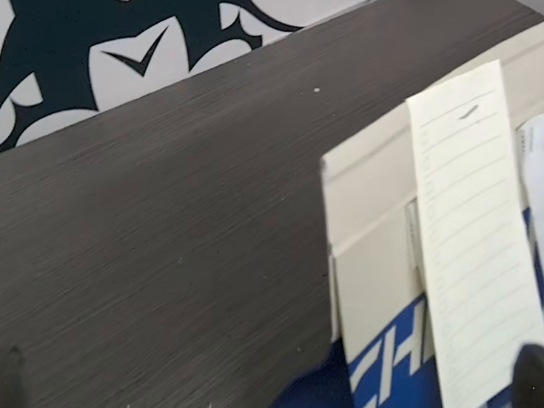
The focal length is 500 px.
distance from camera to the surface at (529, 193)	0.25 m
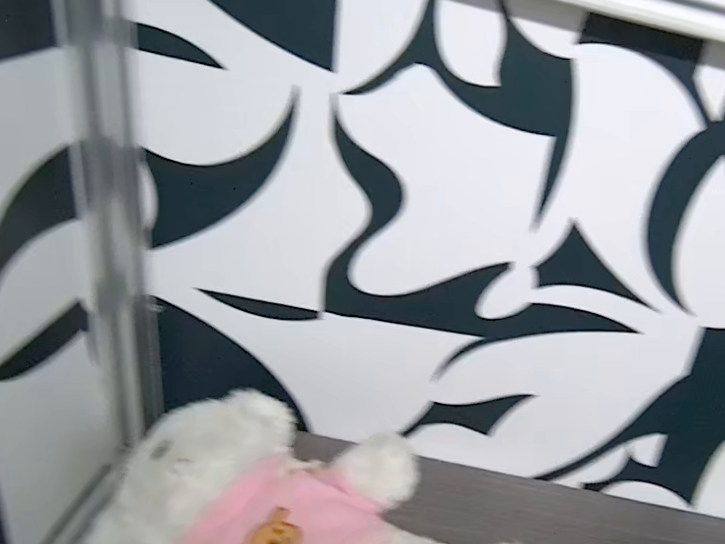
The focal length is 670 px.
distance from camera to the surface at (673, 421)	0.56 m
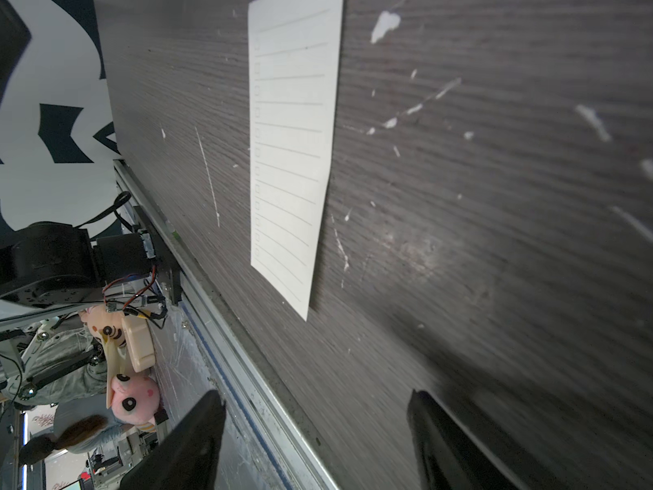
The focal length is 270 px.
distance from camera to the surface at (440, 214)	0.09 m
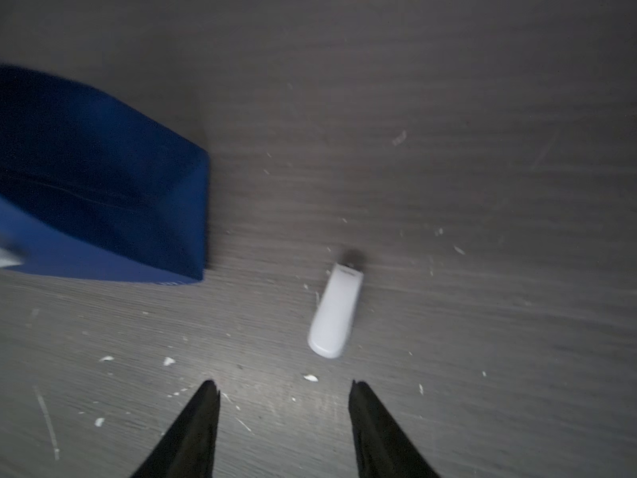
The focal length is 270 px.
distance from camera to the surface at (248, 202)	0.22 m
